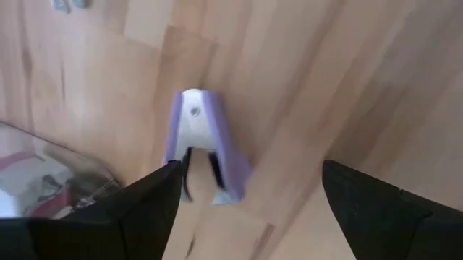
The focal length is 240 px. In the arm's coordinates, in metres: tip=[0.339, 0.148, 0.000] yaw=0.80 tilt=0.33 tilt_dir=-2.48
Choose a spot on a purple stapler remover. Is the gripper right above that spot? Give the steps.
Purple stapler remover: pixel (205, 147)
Where the gripper would land: (260, 162)
Gap right in the picture ≈ -0.023 m
Gap up in the picture ≈ 0.011 m
Picture right, in the arm's axes = (cos(yaw), sin(yaw)) = (cos(0.80), sin(0.80)) = (0.697, 0.717)
Picture up, in the arm's axes = (-sin(yaw), cos(yaw)) = (-0.717, 0.697)
Move = gap right * picture right + gap up * picture up = -0.023 * (0.697, 0.717) + 0.011 * (-0.717, 0.697) = (-0.024, -0.009) m
New position = tip + move = (0.339, 0.148) + (-0.024, -0.009) = (0.315, 0.139) m
Length of the move = sqrt((-0.024)^2 + (-0.009)^2) = 0.026 m
Lined up (within 0.02 m)? 0.026 >= 0.02, so no
